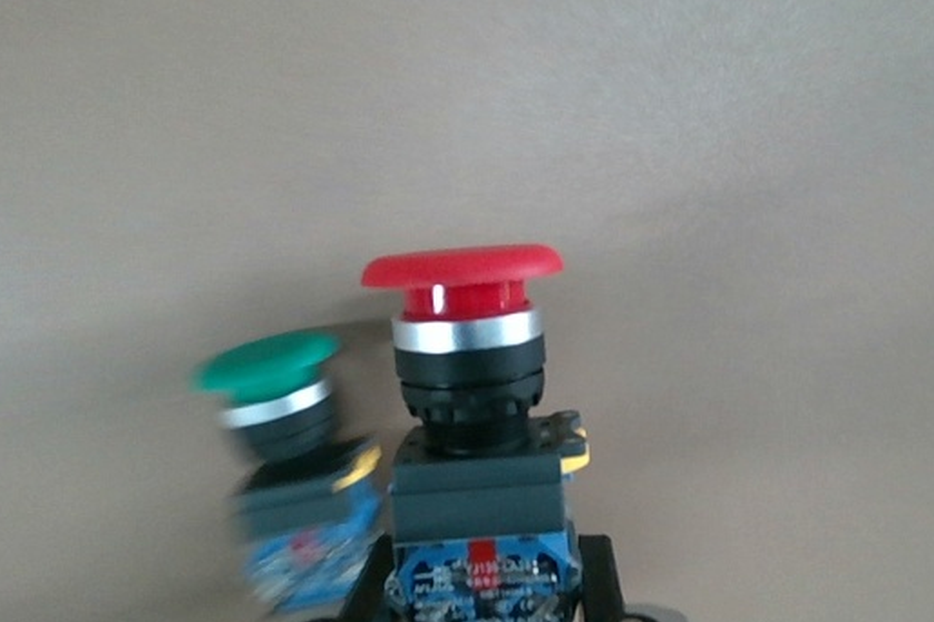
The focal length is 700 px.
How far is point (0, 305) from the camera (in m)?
0.220
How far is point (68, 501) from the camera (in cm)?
23.2
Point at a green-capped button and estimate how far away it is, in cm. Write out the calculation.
Location: (274, 367)
Opposite edges: (197, 389), (338, 349)
Size in the image = √((338 − 197)² + (389 − 349)²) = 147 px
True size ≈ 4.1 cm
Distance = focal length × true size / size in the image = 700 × 4.1 / 147 = 19.5 cm
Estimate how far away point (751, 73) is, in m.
0.215
